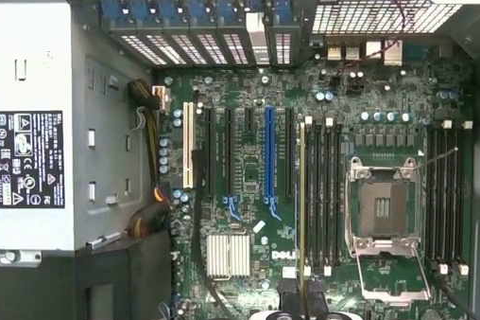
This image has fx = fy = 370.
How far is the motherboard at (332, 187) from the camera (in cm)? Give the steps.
Real size ≈ 30.9 cm
Endpoints: (170, 187), (471, 187)
Size in pixels = 471 - 170 = 301 px
Distance from the camera = focal length * real size / size in pixels = 370 * 30.9 / 301 = 38.0 cm
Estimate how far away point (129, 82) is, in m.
0.320
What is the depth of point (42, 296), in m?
0.245
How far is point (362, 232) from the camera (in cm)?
38.1
